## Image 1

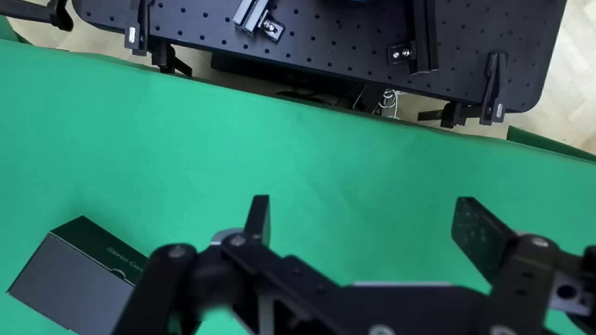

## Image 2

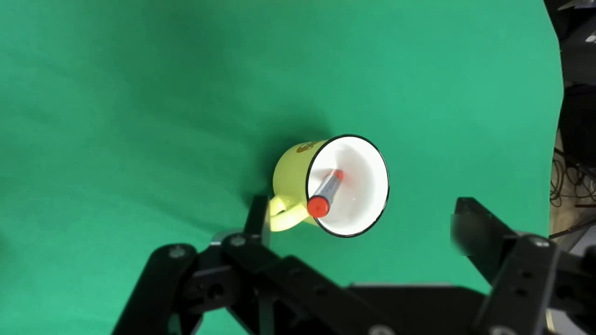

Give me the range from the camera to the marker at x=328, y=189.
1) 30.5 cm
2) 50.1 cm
1)
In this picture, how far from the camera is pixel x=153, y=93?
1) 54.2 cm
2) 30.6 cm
2)
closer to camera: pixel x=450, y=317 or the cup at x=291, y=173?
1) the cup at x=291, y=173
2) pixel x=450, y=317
2)
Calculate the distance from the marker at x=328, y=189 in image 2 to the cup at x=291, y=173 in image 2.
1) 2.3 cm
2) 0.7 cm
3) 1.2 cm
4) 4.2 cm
4)
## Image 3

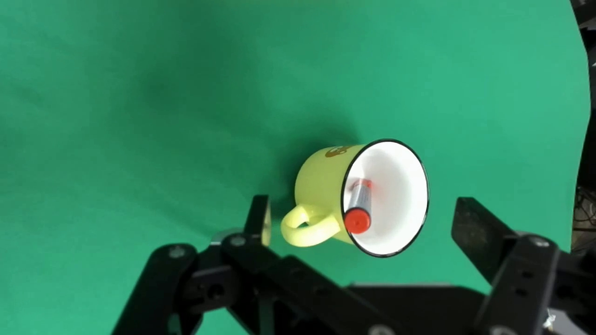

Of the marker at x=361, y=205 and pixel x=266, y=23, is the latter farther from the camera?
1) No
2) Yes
2)
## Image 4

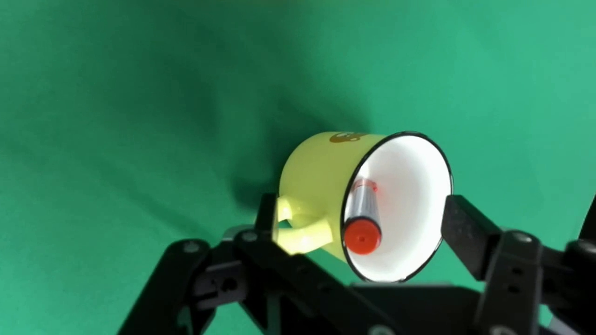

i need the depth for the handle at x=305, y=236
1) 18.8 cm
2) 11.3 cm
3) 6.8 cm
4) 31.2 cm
1)
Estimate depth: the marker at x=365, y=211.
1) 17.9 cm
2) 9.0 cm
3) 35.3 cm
1)
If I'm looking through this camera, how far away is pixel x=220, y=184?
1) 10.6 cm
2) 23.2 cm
2)
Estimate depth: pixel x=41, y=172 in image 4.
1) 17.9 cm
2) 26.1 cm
1)
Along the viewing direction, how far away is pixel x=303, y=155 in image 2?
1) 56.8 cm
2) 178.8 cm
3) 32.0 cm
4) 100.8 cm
3)
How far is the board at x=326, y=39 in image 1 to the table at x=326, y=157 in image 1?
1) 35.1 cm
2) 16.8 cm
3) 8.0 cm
2)
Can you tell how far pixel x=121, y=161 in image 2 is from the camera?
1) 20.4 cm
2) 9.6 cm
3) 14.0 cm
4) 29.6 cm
4)
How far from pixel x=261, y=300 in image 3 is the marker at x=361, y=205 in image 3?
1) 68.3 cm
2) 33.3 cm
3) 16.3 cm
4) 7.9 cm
3)
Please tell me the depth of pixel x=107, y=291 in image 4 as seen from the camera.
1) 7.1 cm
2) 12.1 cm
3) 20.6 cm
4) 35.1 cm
3)
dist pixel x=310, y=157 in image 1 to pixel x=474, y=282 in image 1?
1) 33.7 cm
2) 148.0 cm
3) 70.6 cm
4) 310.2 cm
1)
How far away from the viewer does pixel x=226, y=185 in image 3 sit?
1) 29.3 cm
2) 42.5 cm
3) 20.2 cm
1)
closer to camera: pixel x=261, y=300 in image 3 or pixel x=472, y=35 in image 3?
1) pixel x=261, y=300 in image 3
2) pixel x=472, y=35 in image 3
1)
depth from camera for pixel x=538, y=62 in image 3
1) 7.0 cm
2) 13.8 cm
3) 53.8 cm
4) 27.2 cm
3)
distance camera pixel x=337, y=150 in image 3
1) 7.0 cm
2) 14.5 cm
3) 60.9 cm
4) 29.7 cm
4)
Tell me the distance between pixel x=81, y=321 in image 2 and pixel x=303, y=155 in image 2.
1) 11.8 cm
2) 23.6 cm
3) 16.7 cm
2)
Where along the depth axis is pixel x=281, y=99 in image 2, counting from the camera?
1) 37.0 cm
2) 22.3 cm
1)
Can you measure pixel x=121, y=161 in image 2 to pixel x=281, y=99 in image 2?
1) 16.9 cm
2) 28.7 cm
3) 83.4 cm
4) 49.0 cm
1)
